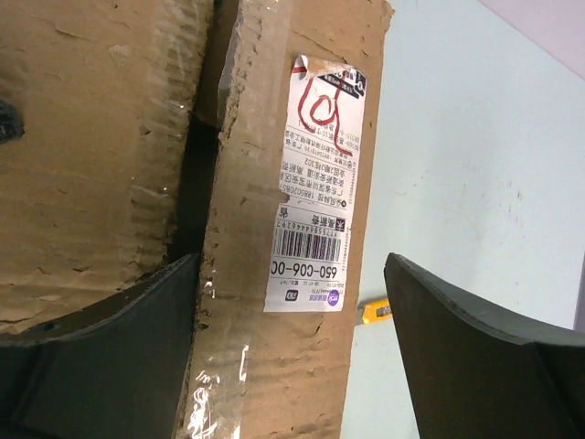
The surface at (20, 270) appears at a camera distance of 132 mm.
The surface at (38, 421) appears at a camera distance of 61 mm.
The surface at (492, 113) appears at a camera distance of 497 mm.
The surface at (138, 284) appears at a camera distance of 110 mm.
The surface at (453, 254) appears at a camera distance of 463 mm.
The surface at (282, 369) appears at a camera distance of 156 mm.
